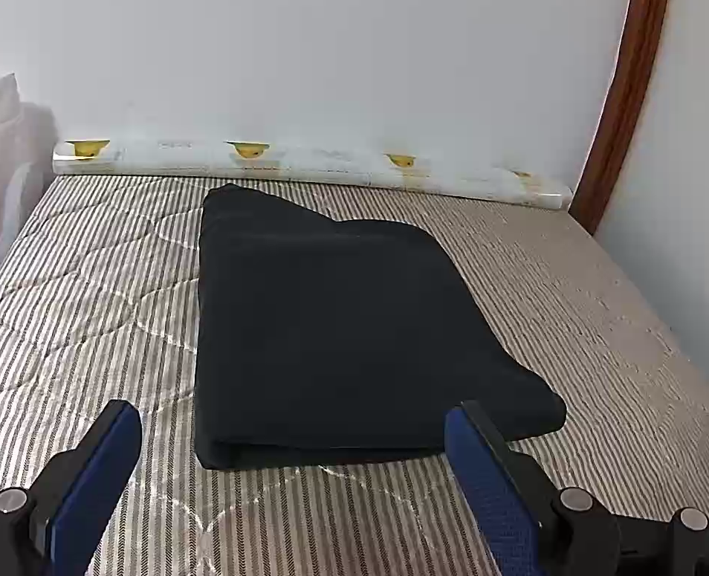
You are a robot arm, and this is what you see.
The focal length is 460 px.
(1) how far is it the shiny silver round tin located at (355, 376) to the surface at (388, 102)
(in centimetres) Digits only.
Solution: not in view
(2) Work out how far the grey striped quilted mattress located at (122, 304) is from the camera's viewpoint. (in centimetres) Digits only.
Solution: 40.6
